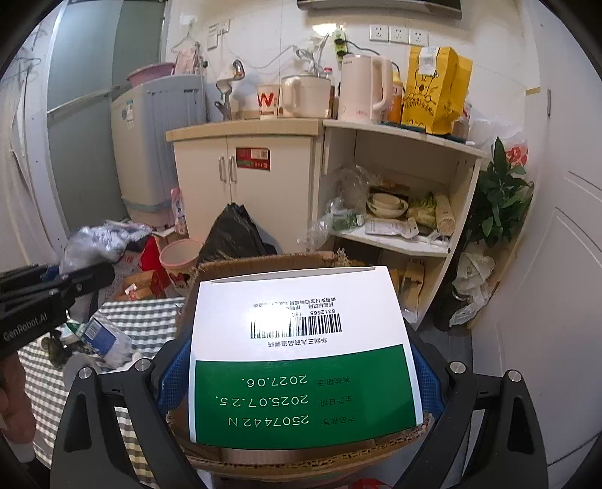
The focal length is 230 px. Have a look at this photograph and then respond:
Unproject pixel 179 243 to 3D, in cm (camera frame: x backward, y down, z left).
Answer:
(-109.7, -4.6, 63.3)

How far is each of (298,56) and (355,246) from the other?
960 millimetres

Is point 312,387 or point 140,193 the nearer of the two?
point 312,387

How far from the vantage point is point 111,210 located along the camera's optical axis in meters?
1.105

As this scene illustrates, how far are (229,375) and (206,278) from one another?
27.1cm

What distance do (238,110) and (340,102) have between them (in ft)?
2.355

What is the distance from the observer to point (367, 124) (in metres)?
0.546

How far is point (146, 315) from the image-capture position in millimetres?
352

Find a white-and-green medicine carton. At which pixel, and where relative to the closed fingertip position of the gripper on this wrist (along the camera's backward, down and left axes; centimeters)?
(297, 301), offset (3.2, -1.6, 0.2)

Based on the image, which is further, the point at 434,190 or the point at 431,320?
the point at 431,320

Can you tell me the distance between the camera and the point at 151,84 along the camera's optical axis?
68.9 cm

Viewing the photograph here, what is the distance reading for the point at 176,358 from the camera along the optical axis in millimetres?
74

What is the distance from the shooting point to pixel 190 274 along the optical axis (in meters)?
1.000

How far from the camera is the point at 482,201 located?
1.954 feet

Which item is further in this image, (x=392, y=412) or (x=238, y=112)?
(x=238, y=112)

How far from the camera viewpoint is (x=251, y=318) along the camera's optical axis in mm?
92

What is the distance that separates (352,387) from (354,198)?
77.9 centimetres

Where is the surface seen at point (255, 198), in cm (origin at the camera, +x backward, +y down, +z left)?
(-82.2, -19.6, 16.6)
